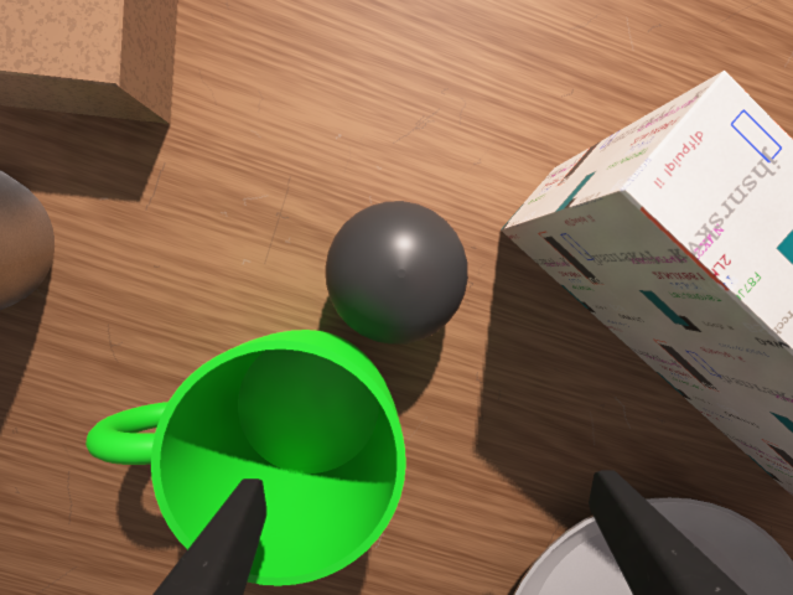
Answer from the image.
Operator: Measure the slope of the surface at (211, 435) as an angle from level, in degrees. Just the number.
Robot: 84
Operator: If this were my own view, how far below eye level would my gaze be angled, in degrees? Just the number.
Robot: 85
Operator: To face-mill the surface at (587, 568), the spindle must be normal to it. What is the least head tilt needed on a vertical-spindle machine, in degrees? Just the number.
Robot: 0
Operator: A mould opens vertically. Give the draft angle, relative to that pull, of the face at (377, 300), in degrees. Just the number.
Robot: 65
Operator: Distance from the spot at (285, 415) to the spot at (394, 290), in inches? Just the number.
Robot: 4
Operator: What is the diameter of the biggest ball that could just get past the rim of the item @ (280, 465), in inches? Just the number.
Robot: 3
